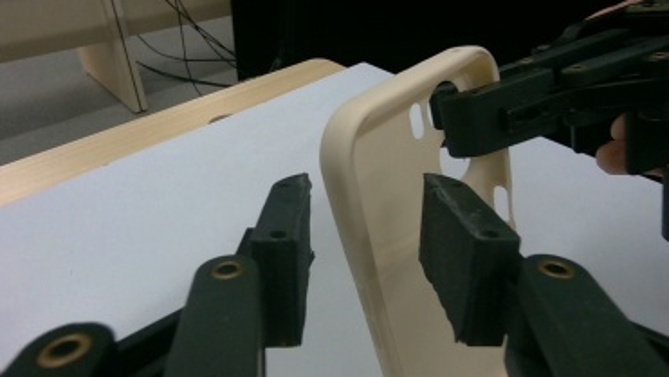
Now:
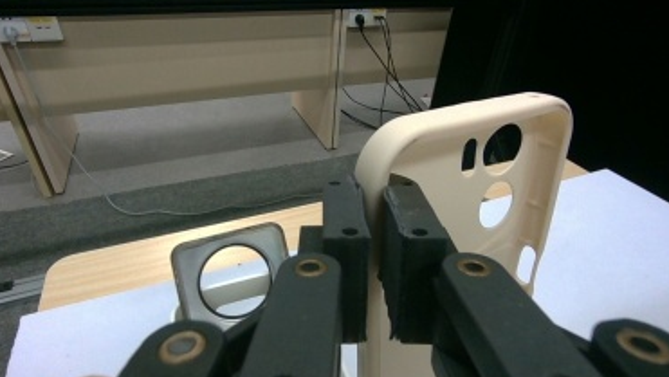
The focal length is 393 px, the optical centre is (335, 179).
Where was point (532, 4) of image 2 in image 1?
out of view
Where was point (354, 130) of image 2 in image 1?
[165, 87]
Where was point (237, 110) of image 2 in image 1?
[8, 88]
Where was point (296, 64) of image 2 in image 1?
[57, 14]
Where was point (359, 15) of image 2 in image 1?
out of view
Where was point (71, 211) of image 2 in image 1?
out of view
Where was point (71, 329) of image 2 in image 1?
out of view
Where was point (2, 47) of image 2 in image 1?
out of view
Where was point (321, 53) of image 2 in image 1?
out of view
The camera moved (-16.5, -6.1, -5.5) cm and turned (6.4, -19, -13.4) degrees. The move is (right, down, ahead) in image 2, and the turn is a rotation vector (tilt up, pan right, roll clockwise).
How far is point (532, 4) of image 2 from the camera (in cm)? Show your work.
Same point in image 1: out of view, so can't triangulate
Depth by eye ≈ 128.6 cm
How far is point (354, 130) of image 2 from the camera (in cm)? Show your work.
Same point in image 1: (165, 87)
Lens distortion: small
Corrected for the turn = (165, 87) rotated by (-6.4, 19, 13.4) degrees = (324, 118)
Disparity in x = 324 − 354 = -30 px
Pixels from centre = 324 − 335 = -11 px
Depth = (focal length × move right − pixels from centre × move ahead) / disparity = (393 × (-16.5) − (-11) × (-5.5)) / (-30) = (-6484.5 − 60.5) / (-30) = -6545 / (-30) = 218.2 cm
